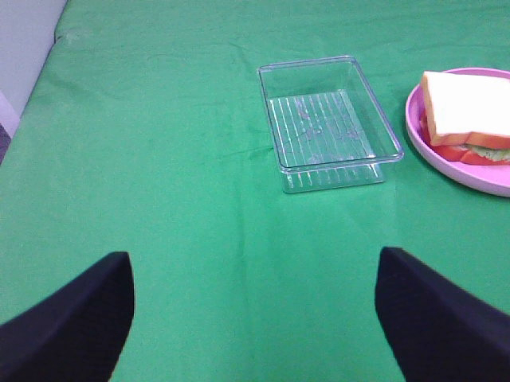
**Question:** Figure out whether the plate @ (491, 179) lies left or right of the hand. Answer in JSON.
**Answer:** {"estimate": "right"}

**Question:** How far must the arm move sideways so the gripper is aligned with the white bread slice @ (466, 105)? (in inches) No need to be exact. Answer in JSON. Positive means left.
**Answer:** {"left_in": -10}

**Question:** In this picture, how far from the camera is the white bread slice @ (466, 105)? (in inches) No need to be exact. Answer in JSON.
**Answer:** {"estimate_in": 18}

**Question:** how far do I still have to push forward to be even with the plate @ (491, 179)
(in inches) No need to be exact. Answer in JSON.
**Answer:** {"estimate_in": 12}

